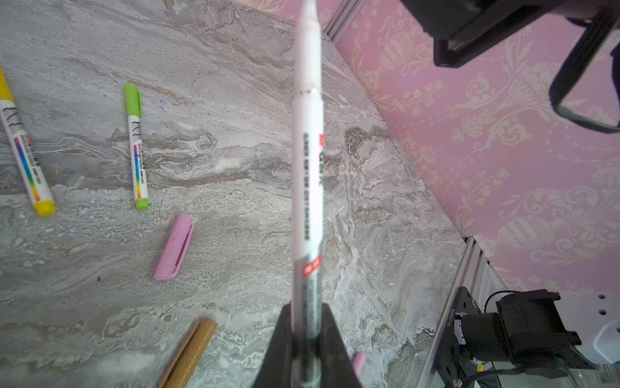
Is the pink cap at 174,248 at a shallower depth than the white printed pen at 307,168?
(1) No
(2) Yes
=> 1
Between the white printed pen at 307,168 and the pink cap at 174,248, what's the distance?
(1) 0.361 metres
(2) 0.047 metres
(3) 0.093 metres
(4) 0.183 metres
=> 4
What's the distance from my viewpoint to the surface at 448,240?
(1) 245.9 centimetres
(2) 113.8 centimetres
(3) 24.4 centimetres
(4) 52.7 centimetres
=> 4
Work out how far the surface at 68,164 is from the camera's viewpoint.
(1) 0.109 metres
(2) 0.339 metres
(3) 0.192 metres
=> 3
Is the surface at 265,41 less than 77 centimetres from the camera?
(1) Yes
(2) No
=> 1
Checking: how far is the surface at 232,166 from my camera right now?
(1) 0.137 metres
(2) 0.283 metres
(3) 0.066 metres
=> 2
